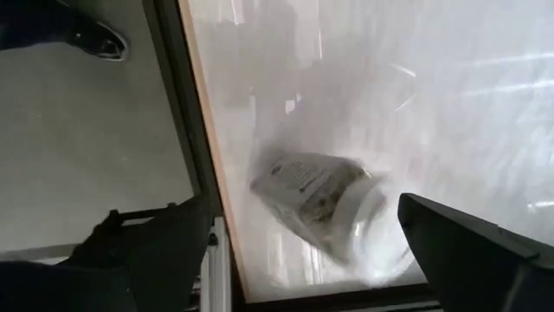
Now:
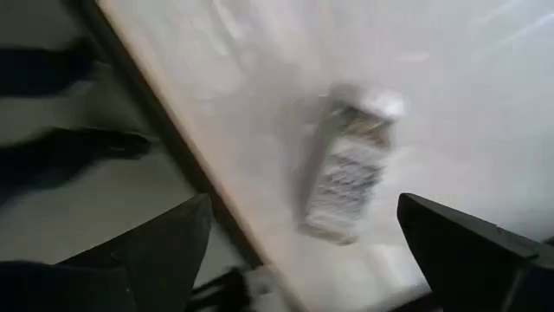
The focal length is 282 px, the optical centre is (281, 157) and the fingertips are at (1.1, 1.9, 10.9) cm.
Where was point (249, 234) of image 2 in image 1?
[220, 174]
